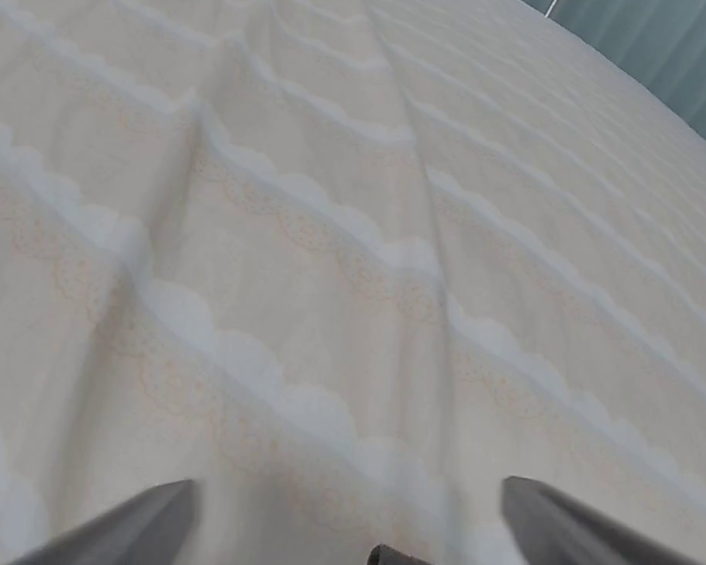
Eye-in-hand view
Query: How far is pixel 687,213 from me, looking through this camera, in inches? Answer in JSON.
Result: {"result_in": 14.7}
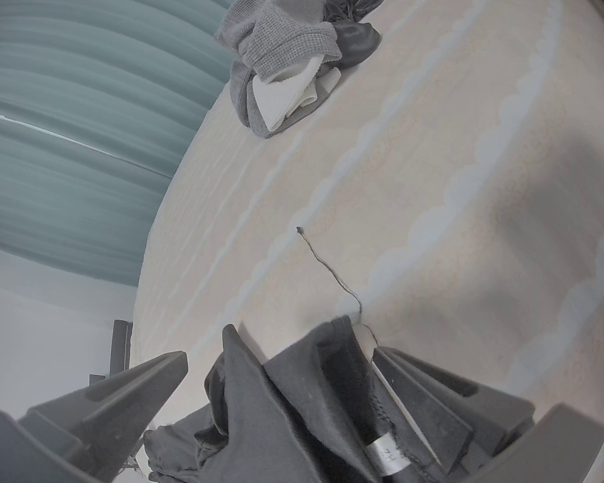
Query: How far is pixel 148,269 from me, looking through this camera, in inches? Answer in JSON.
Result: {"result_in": 29.9}
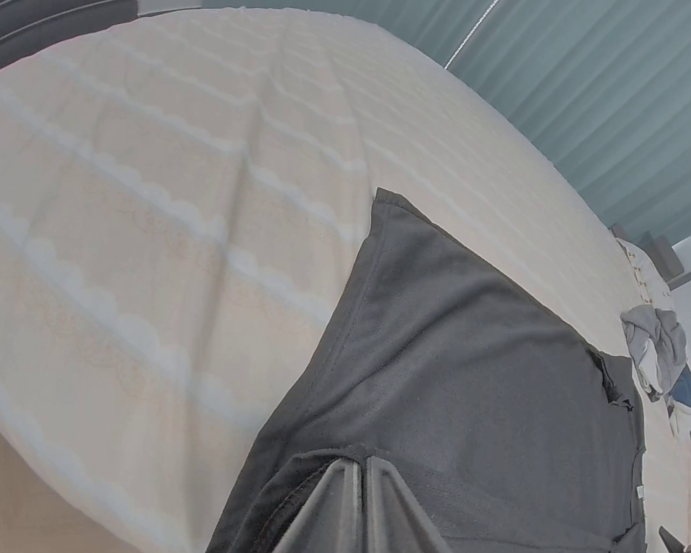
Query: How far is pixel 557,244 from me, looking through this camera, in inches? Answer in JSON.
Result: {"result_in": 18.5}
